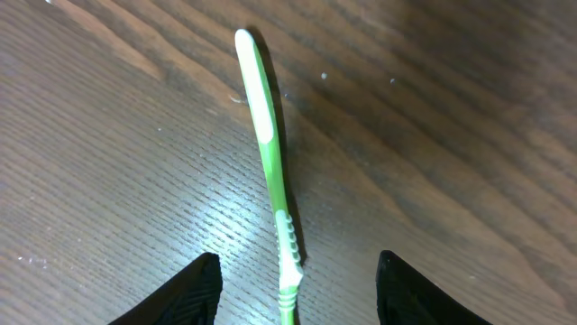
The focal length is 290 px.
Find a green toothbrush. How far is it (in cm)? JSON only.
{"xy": [257, 88], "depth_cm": 13.2}
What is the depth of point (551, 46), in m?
0.13
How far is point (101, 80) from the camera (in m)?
0.15
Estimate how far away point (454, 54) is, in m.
0.13
